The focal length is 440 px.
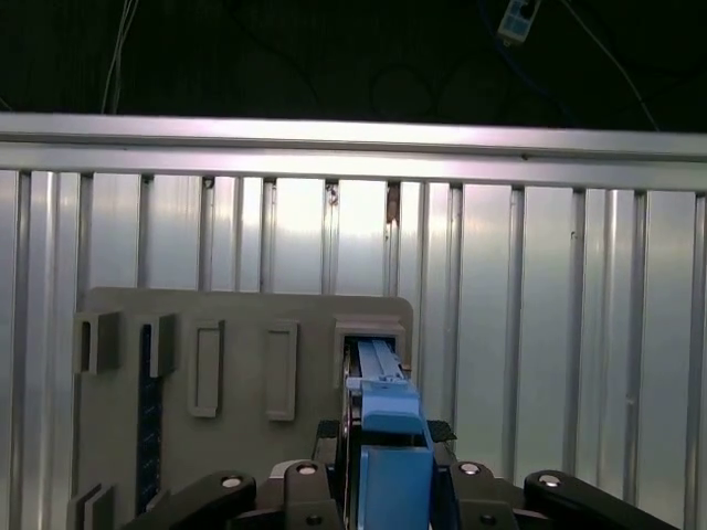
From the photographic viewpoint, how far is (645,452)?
0.281 meters

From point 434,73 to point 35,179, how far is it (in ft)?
3.393

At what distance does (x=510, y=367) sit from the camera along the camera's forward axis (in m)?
0.283

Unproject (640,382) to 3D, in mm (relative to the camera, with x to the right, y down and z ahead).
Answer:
(187, 72, 281)

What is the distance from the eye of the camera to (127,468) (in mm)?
274

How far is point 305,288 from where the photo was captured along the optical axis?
281mm

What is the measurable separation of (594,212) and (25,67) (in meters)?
1.414

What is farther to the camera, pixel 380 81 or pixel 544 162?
pixel 380 81

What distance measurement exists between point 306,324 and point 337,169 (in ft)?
0.330

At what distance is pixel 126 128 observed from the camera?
11.03 inches

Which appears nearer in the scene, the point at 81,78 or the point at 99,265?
the point at 99,265

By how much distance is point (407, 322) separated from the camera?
0.905 feet

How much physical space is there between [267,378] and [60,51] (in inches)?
50.98

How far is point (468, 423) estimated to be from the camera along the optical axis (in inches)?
11.06

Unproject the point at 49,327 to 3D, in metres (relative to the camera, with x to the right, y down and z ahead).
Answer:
(-0.197, 0.036, 0.282)

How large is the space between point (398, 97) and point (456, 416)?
0.997 meters

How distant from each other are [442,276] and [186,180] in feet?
0.579

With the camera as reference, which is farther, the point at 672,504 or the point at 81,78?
the point at 81,78

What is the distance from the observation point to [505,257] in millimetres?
282

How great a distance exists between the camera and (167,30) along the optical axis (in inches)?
44.43

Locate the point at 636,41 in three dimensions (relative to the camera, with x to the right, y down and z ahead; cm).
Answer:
(73.4, -59.3, 111.4)
